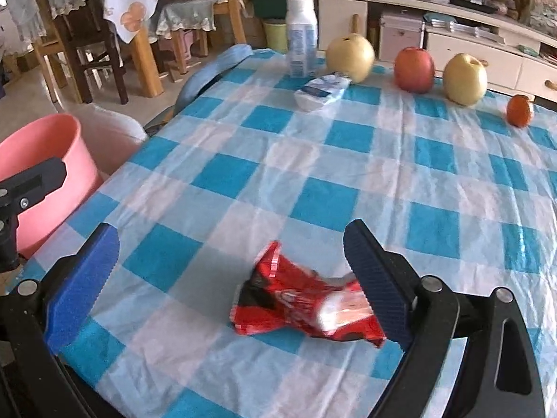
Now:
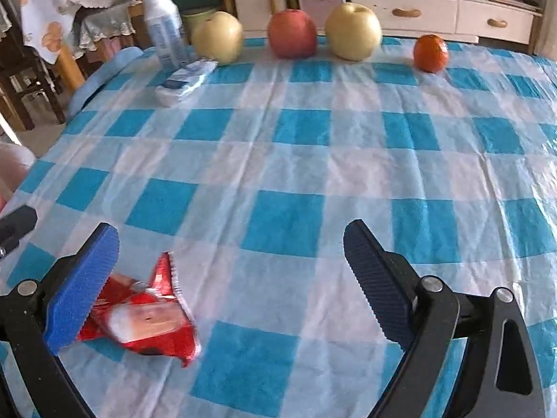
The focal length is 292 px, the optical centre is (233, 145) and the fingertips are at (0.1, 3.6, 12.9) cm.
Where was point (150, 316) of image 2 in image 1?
[355, 303]
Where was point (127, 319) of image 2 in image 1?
[335, 307]
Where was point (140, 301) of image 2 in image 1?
[352, 288]
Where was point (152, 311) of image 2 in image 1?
[358, 297]
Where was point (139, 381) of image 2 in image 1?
[318, 370]
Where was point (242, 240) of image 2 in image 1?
[405, 242]
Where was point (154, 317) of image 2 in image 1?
[357, 303]
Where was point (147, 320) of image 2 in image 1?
[350, 307]
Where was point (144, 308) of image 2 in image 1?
[355, 294]
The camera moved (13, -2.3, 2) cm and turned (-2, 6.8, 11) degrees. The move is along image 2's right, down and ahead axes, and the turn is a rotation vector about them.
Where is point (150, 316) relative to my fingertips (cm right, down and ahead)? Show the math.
In image 1: (355, 303)
Lens distortion: too large to triangulate
Estimated depth ≈ 15.3 cm
Right of the camera ≈ -5.2 cm
Down from the camera ≈ 10.6 cm
Offset = (right, down, depth) - fingertips = (-5.2, 10.6, 15.3) - (0.1, 3.6, 12.9) = (-5.3, 7.0, 2.4) cm
If I closed now, would that point be between the fingertips? no
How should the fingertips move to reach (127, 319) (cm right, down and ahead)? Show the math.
In image 1: (335, 307)
Lens distortion: too large to triangulate
Estimated depth ≈ 14.7 cm
Right of the camera ≈ -6.5 cm
Down from the camera ≈ 10.7 cm
Offset = (right, down, depth) - fingertips = (-6.5, 10.7, 14.7) - (0.1, 3.6, 12.9) = (-6.6, 7.1, 1.8) cm
If I closed now, would that point be between the fingertips? no
